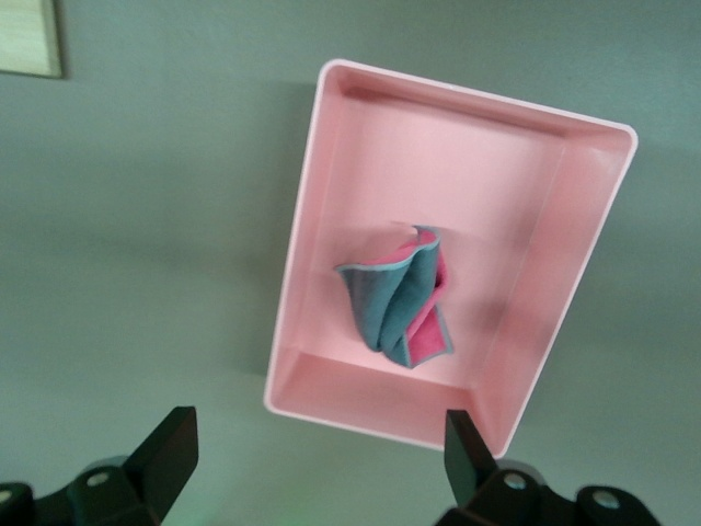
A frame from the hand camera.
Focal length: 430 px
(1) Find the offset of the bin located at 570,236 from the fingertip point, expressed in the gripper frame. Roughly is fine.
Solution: 21 centimeters right, 6 centimeters up and 22 centimeters forward in the gripper frame.
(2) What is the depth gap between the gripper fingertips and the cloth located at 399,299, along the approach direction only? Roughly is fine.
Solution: About 24 centimeters.
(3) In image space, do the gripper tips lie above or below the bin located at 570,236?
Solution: The gripper tips appear below the bin located at 570,236 in the picture.
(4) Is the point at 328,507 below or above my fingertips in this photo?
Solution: In the photo, the point at 328,507 is below the fingertips.
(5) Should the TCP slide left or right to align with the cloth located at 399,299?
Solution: Going by the photo, right.
